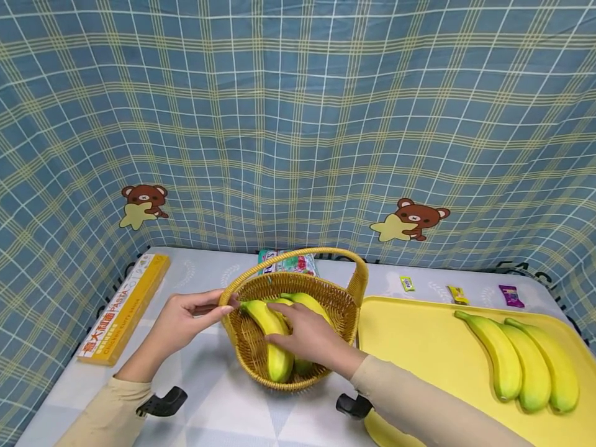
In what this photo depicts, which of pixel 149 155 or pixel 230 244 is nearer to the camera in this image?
pixel 149 155

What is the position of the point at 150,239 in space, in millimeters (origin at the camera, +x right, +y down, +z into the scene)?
(-404, 48, 768)

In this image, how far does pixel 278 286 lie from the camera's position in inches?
25.86

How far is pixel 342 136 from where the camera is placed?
51.6cm

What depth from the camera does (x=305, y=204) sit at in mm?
646

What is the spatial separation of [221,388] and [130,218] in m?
0.460

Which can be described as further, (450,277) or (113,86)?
(450,277)

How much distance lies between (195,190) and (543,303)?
0.832 m

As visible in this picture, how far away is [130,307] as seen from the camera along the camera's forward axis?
23.29 inches

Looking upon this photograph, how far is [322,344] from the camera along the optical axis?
43.1cm

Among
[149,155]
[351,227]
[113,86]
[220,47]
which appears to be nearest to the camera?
[220,47]

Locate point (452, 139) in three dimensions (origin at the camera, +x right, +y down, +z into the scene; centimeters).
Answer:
(26.3, -16.0, 53.0)

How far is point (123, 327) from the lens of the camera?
22.09 inches

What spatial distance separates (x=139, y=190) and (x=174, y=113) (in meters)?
0.241

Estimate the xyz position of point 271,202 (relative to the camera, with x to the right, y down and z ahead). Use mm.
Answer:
(-59, -51, 628)

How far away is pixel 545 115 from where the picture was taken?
1.559 ft

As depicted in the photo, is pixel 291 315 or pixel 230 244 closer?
pixel 291 315

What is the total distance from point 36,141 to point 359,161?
21.51 inches

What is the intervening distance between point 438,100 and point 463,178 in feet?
0.544

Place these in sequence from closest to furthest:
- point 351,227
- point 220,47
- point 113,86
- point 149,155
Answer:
point 220,47, point 113,86, point 149,155, point 351,227

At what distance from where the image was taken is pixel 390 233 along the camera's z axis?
70.6 cm

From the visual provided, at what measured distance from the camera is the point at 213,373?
54.2cm

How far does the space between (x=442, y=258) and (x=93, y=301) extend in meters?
0.819
